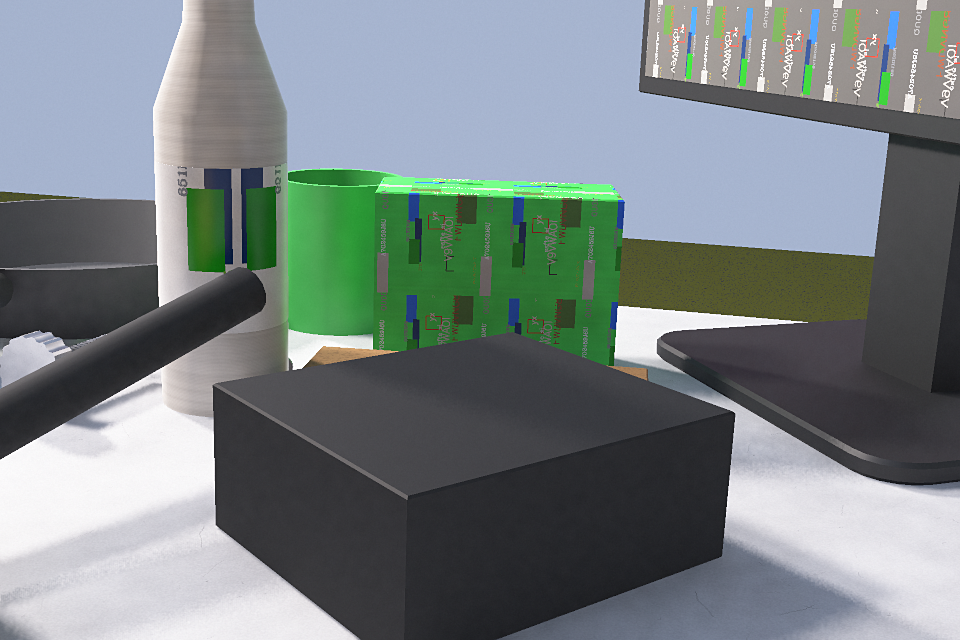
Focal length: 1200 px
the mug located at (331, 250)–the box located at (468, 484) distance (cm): 35.9
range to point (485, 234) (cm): 60.2
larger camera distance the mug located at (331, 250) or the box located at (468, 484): mug
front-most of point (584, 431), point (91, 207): point (584, 431)
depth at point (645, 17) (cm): 83.5
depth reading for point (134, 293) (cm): 66.2
